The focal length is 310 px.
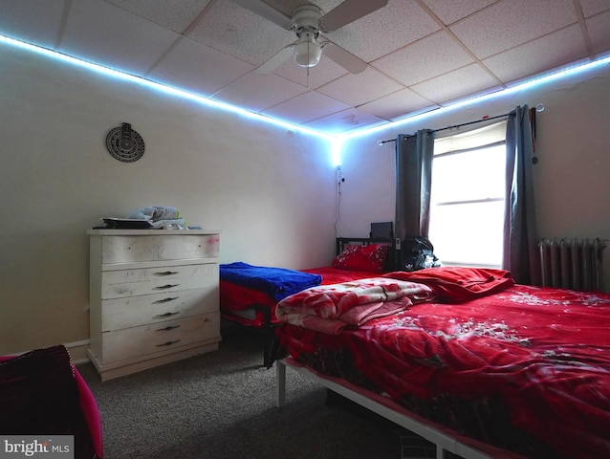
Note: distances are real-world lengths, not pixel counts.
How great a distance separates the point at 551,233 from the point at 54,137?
13.2 ft

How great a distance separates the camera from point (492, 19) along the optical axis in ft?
6.11

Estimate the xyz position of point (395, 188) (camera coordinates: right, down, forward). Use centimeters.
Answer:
(107, -48, 362)

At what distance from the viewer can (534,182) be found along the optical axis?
8.84ft

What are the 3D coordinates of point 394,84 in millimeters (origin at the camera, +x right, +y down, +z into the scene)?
(790, -1279, 2698)

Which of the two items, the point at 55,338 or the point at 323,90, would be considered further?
the point at 323,90

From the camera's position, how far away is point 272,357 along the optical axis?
5.41 feet

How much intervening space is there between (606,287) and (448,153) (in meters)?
1.76

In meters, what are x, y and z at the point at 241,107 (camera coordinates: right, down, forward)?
(-0.66, -1.27, 3.17)

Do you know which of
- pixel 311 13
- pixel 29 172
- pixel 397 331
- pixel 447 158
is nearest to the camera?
pixel 397 331

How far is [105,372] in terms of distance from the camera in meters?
1.95

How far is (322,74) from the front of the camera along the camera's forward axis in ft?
8.17

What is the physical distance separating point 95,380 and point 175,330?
54cm

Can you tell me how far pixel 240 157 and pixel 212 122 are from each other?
0.43 m

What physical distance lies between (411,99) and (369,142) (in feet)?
3.06

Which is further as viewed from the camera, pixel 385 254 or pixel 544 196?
pixel 385 254

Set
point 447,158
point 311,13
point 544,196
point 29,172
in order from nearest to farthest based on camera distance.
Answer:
1. point 311,13
2. point 29,172
3. point 544,196
4. point 447,158

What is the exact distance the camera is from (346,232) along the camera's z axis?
4.13m

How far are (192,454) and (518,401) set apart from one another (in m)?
1.26

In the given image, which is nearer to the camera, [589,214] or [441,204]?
[589,214]

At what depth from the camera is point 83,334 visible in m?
2.31

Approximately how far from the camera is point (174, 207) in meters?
2.79

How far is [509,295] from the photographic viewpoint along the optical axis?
198cm
